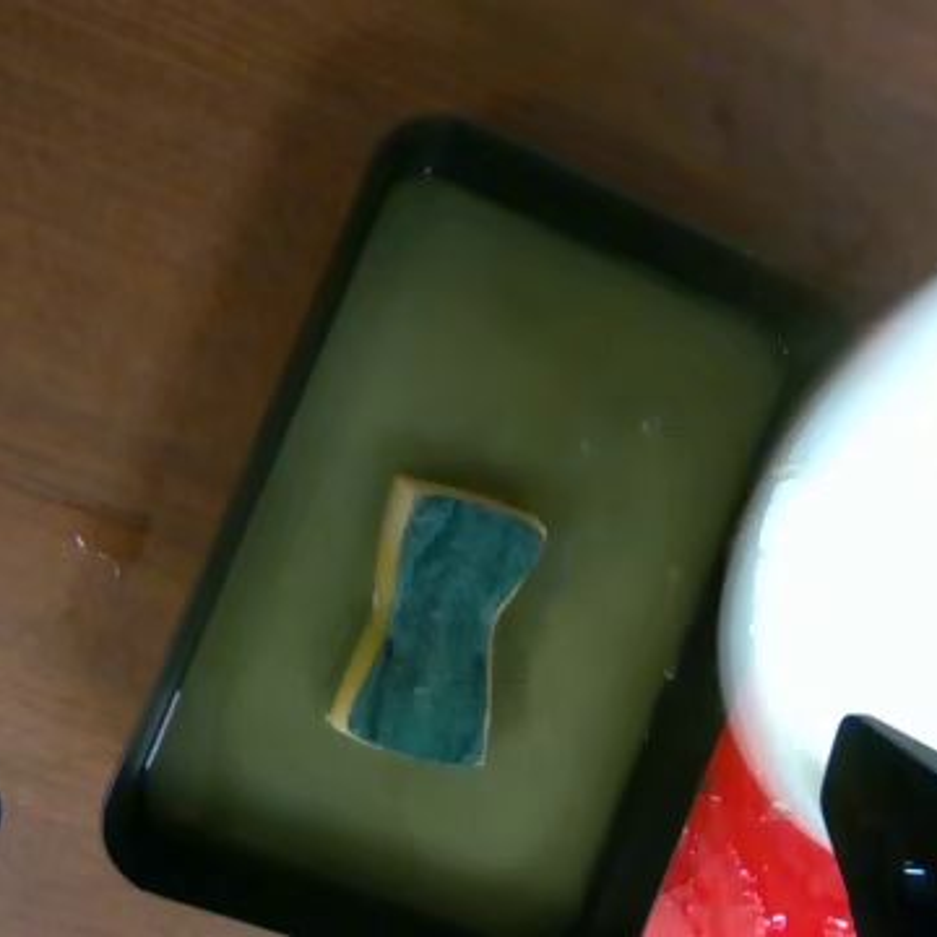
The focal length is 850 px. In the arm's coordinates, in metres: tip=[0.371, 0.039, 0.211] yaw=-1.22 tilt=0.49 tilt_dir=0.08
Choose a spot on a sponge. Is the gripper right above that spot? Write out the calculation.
Sponge: pixel (456, 542)
Spot straight below the gripper: (329, 571)
Error right in the image ~ 0.042 m
Error up in the image ~ 0.012 m
Image right, in the arm's axes = (cos(yaw), sin(yaw)) = (cos(-1.22), sin(-1.22)) = (0.344, -0.939)
Image up, in the arm's axes = (-sin(yaw), cos(yaw)) = (0.939, 0.344)
Move = error right * image right + error up * image up = 0.042 * (0.344, -0.939) + 0.012 * (0.939, 0.344) = (0.026, -0.035) m
New position = tip + move = (0.371, 0.039) + (0.026, -0.035) = (0.397, 0.004) m
Length of the move = sqrt(0.026**2 + (-0.035)**2) = 0.044 m
Lined up (within 0.02 m)? 0.044 >= 0.02, so no
